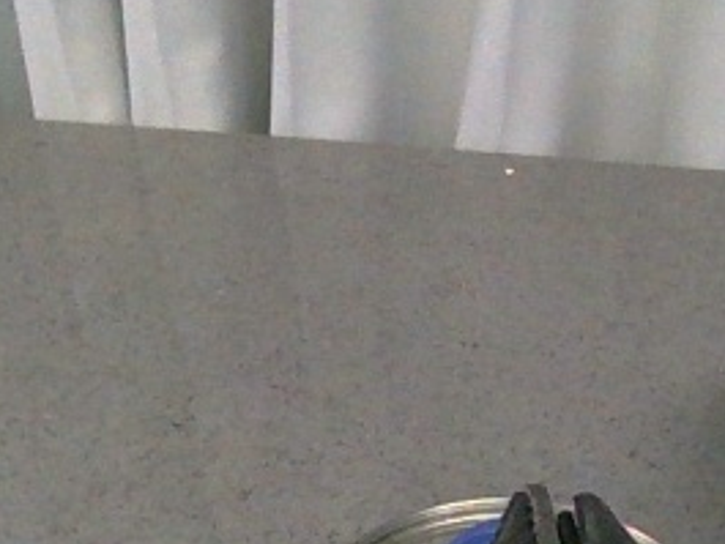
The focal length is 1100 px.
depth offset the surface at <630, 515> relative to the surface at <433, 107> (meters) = -0.309
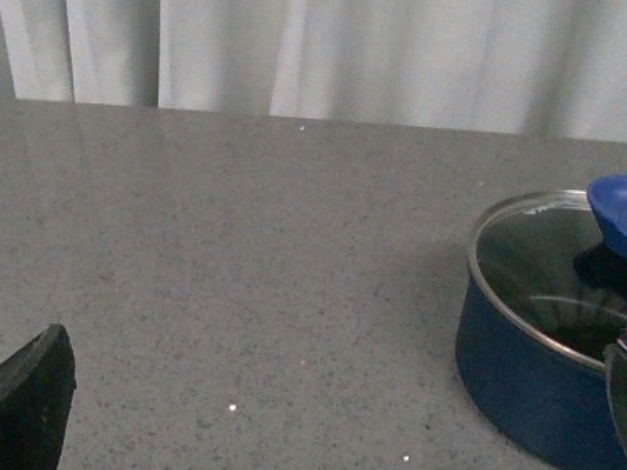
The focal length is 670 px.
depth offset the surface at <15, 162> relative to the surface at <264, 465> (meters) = 0.276
